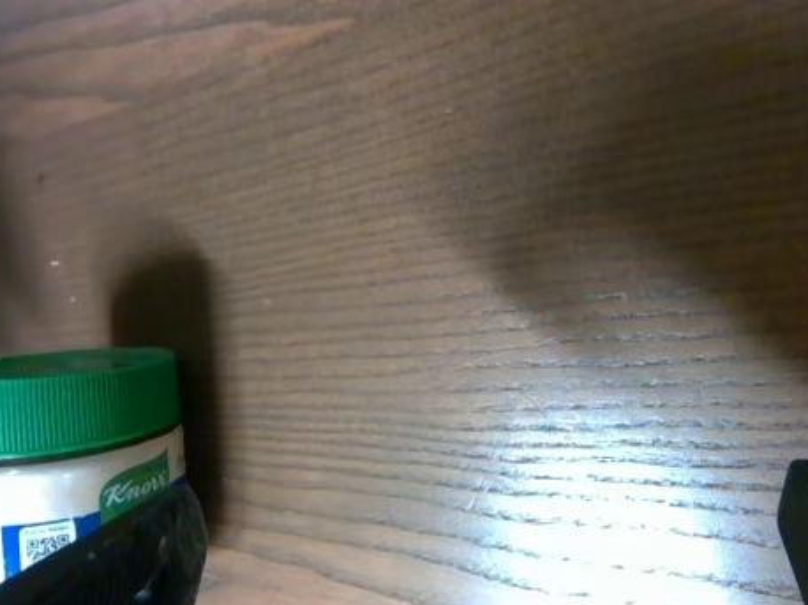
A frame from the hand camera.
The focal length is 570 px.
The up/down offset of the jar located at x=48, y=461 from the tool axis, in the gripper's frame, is 1.3 in down.
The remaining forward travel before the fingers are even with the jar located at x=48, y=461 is 2.2 in.
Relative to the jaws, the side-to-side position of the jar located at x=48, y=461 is 4.8 in left.
